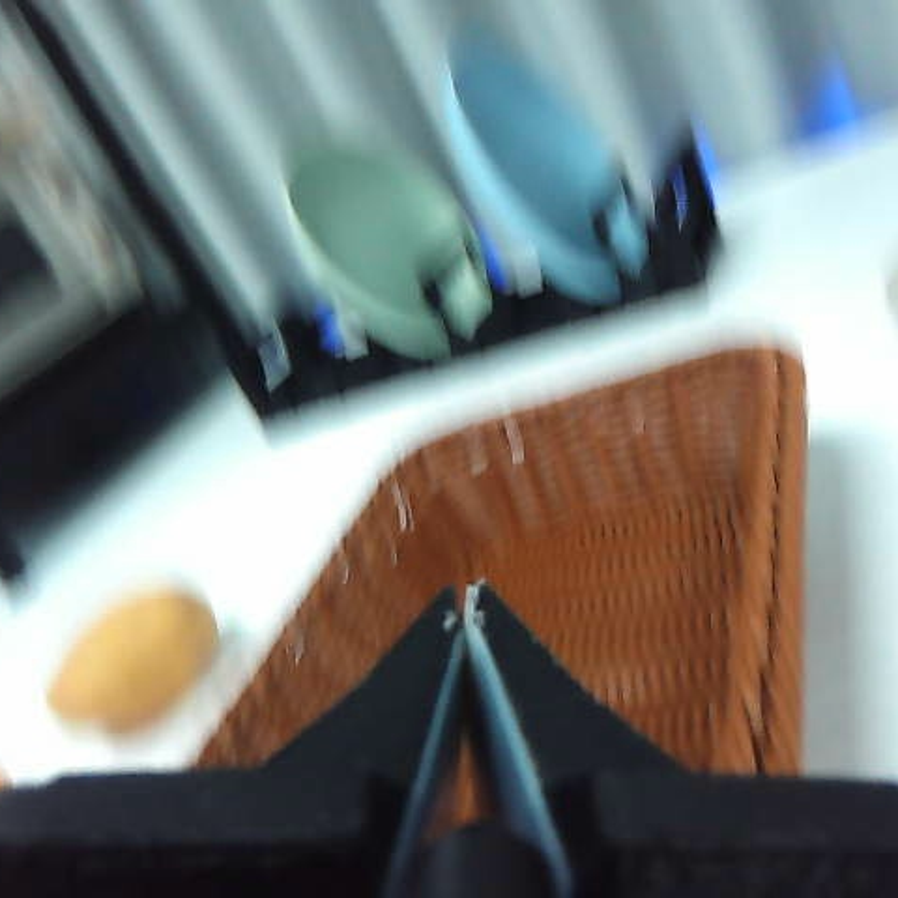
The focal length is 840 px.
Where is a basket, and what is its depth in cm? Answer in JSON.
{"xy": [631, 513], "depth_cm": 38.8}
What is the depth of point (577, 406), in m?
0.38
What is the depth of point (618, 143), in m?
0.75
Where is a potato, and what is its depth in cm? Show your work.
Position in the image: (137, 659)
Endpoints: (95, 623), (175, 702)
Size in the image = sqrt((175 - 95)^2 + (702 - 623)^2) = 112 px
True size: about 5.5 cm
Distance from the camera = focal length * true size / size in the image = 840 * 5.5 / 112 = 41.2 cm
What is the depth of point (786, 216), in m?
0.67
